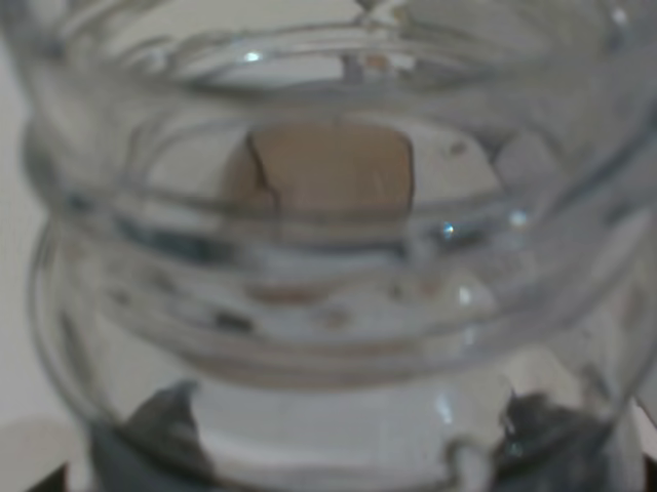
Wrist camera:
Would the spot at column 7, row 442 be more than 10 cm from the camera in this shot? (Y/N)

Y

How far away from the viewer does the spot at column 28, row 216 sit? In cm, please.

Depth: 25.5 cm.

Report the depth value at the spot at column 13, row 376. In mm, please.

About 241 mm.

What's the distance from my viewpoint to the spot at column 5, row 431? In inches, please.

It's about 9.2 in away.

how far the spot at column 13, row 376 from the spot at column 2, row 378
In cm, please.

The distance is about 0.4 cm.

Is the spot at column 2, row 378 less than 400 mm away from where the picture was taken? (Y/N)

Y

